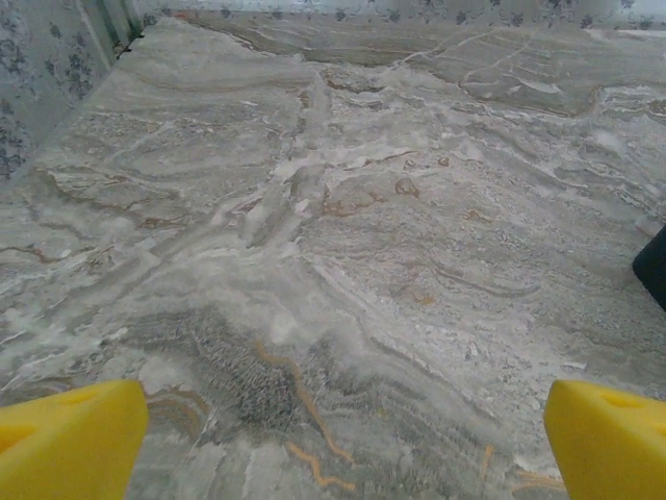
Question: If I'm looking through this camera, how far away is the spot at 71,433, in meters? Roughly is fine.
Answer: Approximately 0.07 m.

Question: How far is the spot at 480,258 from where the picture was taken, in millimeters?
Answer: About 203 mm.

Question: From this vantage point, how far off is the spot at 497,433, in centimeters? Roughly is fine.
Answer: Its depth is about 15 cm.

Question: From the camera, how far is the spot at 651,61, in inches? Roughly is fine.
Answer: I'd estimate 13 in.

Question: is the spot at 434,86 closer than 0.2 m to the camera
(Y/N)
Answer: N

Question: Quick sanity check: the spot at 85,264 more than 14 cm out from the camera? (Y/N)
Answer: Y

